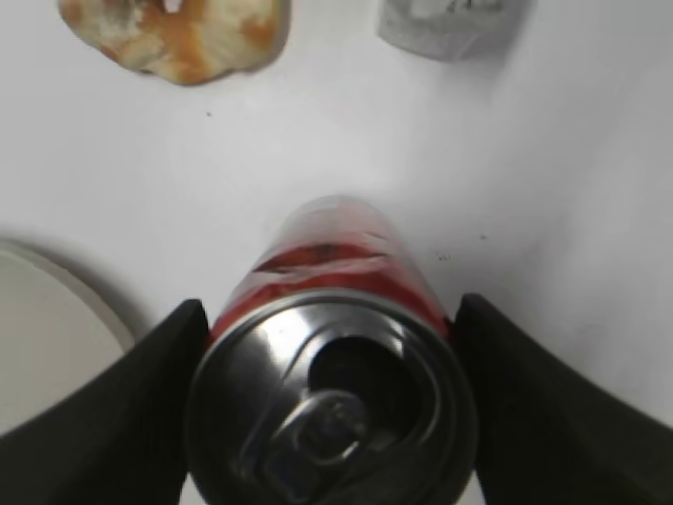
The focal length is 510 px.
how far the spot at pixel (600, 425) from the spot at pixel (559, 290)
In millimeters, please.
Approximately 201 mm.
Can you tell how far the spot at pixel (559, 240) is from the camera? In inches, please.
Approximately 10.0 in.
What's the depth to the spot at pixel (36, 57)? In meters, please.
Approximately 0.249 m.
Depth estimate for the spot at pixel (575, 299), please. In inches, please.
Approximately 10.2 in.
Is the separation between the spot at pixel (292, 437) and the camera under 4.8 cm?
No.
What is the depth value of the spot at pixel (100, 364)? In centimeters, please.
Approximately 26.6 cm.
